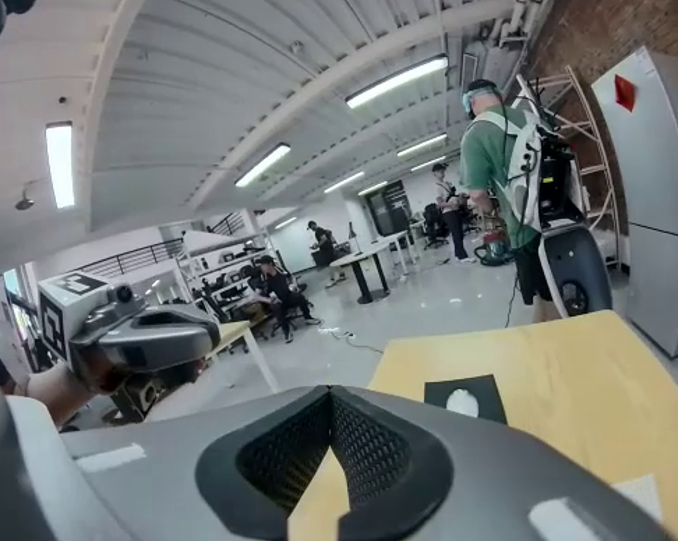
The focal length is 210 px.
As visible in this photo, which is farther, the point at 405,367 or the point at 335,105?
the point at 335,105

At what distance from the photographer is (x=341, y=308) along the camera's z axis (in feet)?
11.116

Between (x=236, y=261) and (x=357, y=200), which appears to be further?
(x=357, y=200)

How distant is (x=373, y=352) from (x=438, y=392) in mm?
1722

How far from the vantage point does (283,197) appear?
15.823 feet

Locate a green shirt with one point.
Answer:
(498, 163)

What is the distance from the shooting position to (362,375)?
1.622m

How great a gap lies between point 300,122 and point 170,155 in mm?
1784

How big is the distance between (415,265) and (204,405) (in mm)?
4234

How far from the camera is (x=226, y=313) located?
316.0cm

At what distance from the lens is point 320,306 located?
390.9 centimetres

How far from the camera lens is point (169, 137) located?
1737 mm

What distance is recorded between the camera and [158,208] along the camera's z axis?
9.811ft

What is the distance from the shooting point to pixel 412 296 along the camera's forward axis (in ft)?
9.371

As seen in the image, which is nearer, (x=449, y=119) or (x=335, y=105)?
(x=335, y=105)

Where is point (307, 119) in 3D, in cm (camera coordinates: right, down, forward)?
(-42.7, -215.6, 264.2)

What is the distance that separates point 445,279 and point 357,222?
278.4 centimetres

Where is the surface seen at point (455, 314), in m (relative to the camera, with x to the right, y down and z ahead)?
(1.186, 0.437, 1.977)

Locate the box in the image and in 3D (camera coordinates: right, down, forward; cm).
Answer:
[465,398], at (18.7, 18.4, 25.4)
